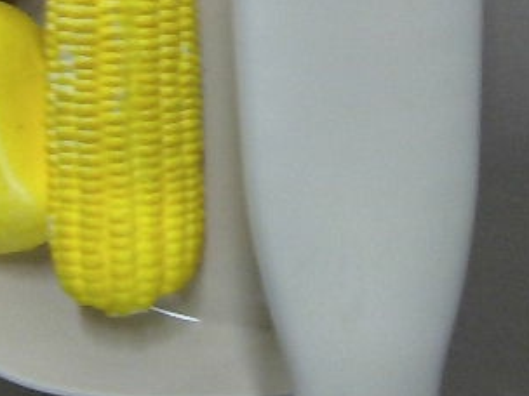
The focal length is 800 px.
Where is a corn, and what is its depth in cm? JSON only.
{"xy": [119, 14], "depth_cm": 25.5}
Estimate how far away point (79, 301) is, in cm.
27.3
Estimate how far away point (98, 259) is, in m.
0.262
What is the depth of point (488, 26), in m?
0.315
